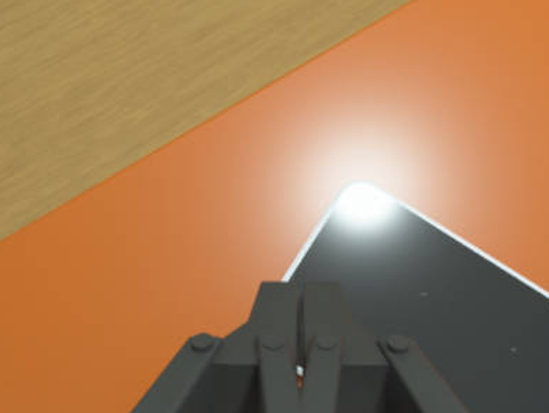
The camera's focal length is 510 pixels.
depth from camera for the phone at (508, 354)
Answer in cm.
18.9
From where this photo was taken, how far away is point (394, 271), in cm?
19.5
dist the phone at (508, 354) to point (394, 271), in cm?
5.0
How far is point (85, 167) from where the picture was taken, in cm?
87.5
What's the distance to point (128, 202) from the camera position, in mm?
208
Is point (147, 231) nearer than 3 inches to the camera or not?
no
